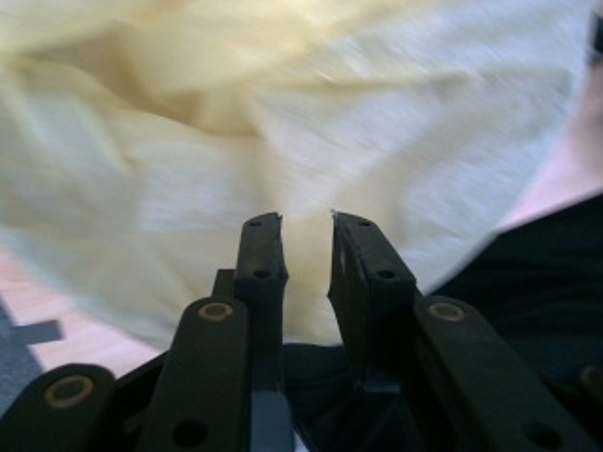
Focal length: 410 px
distance camera the spot at column 573, row 304
The spot at column 573, row 304 sits about 43.7 centimetres away.
Let me know whether the spot at column 404, row 307 is farther from the camera than 10 centimetres.
No.
Tell me the distance from the camera to the spot at column 592, row 298.
Maybe 44.3 centimetres.
Which one's further back, the spot at column 309, row 430 or the spot at column 602, row 358?
It's the spot at column 309, row 430.
Is the gap between the camera and the spot at column 326, row 400 smaller than 21 centimetres?
No.
So how far away from us is the spot at column 351, row 411 in this picture?
Roughly 44.9 centimetres from the viewpoint.
